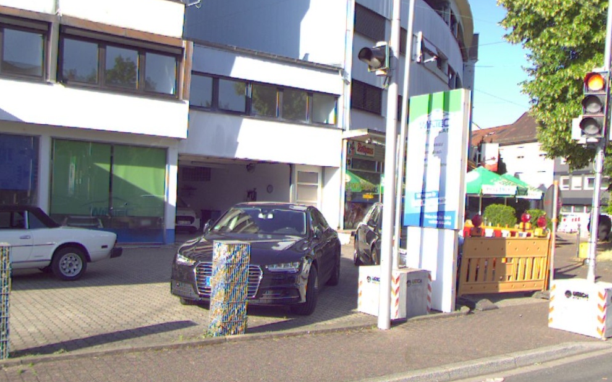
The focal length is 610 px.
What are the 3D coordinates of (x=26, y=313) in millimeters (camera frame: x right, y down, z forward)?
(-3364, 1405, 7101)

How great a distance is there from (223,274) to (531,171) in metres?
72.8

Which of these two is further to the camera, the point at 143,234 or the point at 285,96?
the point at 285,96

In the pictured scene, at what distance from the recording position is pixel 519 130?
77385mm

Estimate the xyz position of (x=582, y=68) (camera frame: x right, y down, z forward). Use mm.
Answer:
(3561, -1515, 8128)

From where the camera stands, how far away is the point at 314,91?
22.4 metres

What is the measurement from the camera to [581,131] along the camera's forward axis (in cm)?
807

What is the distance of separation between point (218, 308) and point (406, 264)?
3187 millimetres

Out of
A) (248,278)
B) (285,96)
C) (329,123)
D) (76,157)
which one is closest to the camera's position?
(248,278)

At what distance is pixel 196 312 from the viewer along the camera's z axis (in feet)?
25.4

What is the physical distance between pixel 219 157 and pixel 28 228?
13.2 meters

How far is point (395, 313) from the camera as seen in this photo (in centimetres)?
797

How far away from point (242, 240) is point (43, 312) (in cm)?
276

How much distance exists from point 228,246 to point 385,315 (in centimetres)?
238

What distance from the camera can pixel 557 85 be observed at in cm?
1735

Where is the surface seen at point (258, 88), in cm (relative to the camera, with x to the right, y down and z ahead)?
(-192, -394, 2438)

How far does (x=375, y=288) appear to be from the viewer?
7399mm

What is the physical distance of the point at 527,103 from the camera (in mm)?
17999

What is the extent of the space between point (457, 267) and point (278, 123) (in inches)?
452

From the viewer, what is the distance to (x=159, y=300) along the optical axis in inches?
326

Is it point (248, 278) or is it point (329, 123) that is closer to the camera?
point (248, 278)

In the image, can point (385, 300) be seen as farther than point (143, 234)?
No

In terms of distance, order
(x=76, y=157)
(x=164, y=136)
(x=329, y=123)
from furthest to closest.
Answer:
(x=329, y=123) > (x=164, y=136) > (x=76, y=157)
